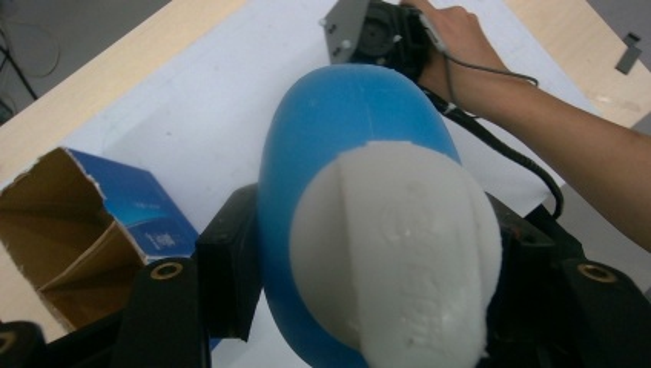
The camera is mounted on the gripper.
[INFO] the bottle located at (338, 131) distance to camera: 77 millimetres
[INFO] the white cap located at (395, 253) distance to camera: 53 millimetres
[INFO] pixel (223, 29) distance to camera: 503 millimetres
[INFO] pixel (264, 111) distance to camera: 491 millimetres
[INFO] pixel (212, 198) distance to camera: 481 millimetres
